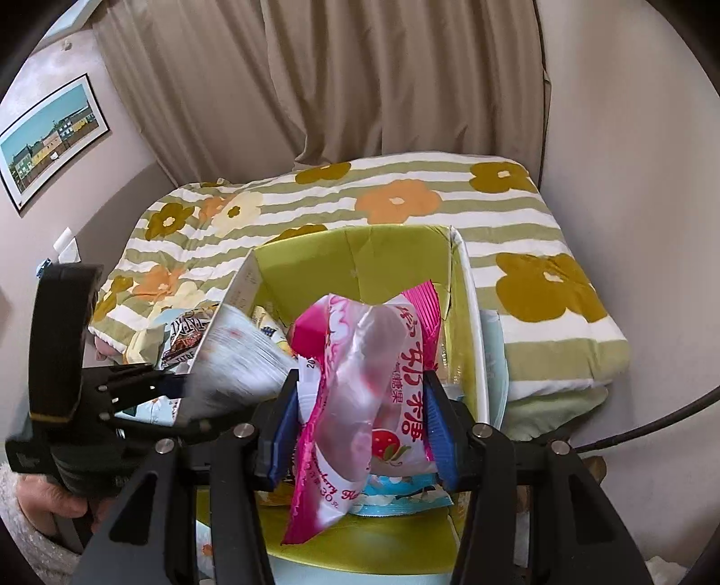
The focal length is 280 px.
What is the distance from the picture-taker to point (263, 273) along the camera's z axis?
1.127 feet

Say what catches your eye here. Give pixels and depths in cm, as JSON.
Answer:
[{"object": "striped floral quilt", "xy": [540, 224], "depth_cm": 64.5}, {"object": "pink strawberry candy bag", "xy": [386, 360], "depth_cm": 9.9}]

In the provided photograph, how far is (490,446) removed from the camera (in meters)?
0.07

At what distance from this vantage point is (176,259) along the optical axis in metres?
1.02

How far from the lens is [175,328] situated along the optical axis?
353 mm

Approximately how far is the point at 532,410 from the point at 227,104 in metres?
1.79

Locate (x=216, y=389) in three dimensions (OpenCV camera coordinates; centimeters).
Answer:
(-9.2, 5.2, 15.2)

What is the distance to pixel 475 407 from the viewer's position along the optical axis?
0.17 metres

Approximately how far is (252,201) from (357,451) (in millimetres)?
1244

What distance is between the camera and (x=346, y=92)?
0.95 meters

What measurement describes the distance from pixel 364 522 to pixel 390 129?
54.31 inches

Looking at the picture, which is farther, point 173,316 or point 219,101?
point 219,101

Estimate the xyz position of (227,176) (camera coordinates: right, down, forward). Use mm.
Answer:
(-881, -860, 1496)

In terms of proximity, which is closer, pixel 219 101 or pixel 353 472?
pixel 353 472

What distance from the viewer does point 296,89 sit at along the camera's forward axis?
913 mm

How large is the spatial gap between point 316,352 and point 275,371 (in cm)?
6.4

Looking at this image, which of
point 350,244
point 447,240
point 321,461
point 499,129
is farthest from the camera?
point 499,129

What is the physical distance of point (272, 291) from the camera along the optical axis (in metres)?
0.36
